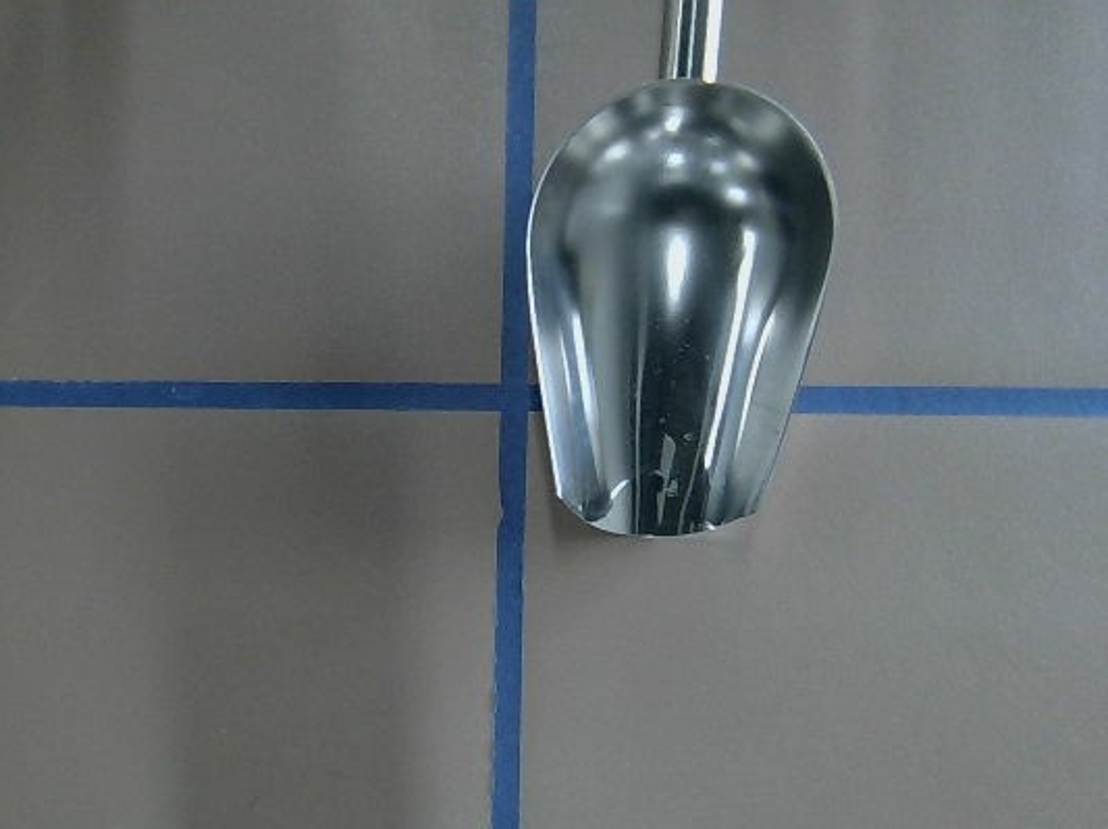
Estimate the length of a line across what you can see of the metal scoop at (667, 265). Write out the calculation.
Real size ~ 9.6 cm
Endpoints: (528, 237), (820, 296)
Size in pixels = sqrt((820 - 528)**2 + (296 - 237)**2) = 298 px
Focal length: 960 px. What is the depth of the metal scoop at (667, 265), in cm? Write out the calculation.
Distance = focal length * real size / size in pixels = 960 * 9.6 / 298 = 30.9 cm
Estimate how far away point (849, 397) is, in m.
0.342
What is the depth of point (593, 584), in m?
0.347
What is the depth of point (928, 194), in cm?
34.1
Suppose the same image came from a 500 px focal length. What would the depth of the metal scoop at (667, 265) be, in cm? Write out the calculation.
Distance = focal length * real size / size in pixels = 500 * 9.6 / 298 = 16.1 cm
